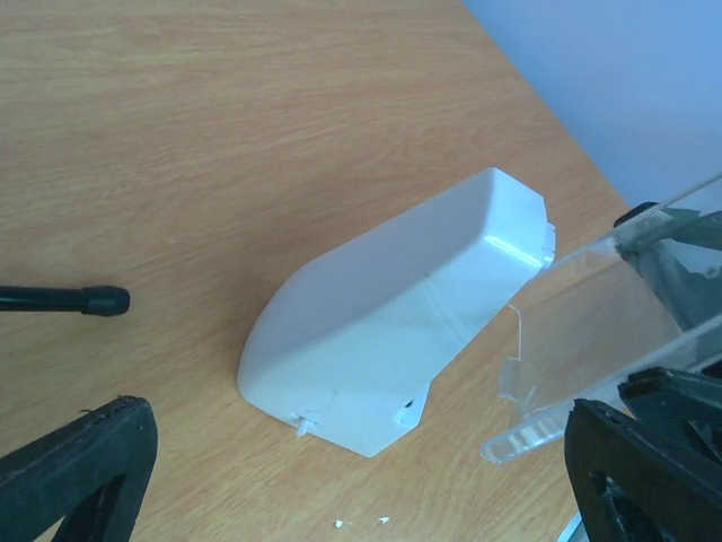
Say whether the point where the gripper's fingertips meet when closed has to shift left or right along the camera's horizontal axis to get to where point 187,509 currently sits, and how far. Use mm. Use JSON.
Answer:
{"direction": "left", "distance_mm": 94}

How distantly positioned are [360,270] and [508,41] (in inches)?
25.03

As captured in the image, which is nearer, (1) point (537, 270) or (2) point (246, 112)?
(1) point (537, 270)

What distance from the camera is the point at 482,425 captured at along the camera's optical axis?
0.345m

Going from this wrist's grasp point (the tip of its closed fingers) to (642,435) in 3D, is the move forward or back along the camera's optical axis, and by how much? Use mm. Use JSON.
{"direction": "back", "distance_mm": 20}

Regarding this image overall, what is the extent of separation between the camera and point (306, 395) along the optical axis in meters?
0.247

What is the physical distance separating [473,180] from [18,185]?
28.6cm

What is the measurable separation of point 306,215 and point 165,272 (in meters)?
0.122

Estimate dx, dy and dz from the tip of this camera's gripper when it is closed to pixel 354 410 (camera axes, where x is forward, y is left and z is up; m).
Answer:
(0.151, 0.002, -0.046)

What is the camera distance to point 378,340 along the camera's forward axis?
0.640 ft

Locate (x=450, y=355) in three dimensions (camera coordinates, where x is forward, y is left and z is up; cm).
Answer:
(19.2, -4.1, -3.8)

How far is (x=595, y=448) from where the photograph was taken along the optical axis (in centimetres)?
8.2

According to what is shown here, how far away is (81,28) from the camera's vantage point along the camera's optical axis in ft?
1.173

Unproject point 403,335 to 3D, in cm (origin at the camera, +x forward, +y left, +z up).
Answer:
(18.9, -2.0, -2.9)

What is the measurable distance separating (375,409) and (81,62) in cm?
34.3

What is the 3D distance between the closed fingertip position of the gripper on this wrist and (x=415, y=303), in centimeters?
8.3

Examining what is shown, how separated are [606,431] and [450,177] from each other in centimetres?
41.5

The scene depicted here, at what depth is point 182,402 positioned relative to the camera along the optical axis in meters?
0.263

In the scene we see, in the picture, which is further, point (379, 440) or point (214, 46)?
point (214, 46)

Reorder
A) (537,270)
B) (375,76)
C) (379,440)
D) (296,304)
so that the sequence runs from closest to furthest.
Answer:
(537,270) → (296,304) → (379,440) → (375,76)

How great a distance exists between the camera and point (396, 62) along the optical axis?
0.527m

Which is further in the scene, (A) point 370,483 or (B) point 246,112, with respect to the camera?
(B) point 246,112

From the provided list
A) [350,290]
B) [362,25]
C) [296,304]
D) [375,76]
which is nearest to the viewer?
[350,290]

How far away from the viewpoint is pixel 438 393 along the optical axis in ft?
1.120

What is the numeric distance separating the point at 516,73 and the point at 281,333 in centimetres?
58.8

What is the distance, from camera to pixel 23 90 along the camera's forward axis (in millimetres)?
311

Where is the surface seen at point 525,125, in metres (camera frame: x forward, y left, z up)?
(0.588, -0.225, 0.190)
